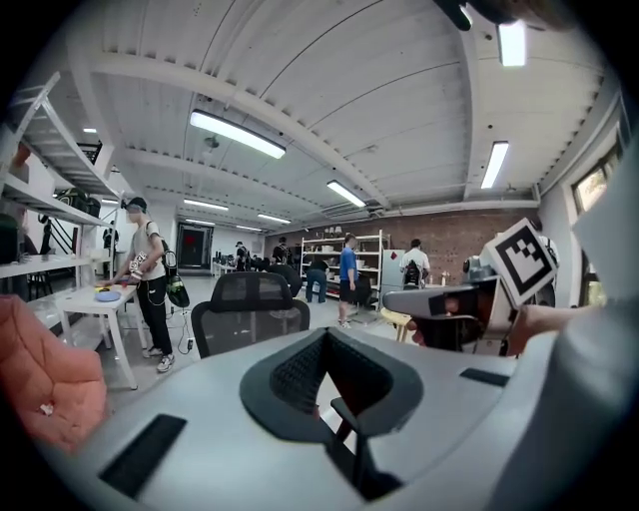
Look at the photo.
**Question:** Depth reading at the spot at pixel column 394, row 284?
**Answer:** 3.34 m from the camera.

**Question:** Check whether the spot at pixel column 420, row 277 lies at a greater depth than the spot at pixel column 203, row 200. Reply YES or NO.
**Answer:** NO

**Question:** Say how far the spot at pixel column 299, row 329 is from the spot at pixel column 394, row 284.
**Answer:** 3.25 m

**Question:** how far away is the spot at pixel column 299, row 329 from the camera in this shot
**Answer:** Estimated at 0.69 m.

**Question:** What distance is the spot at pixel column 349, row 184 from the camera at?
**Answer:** The spot at pixel column 349, row 184 sits about 3.22 m away.

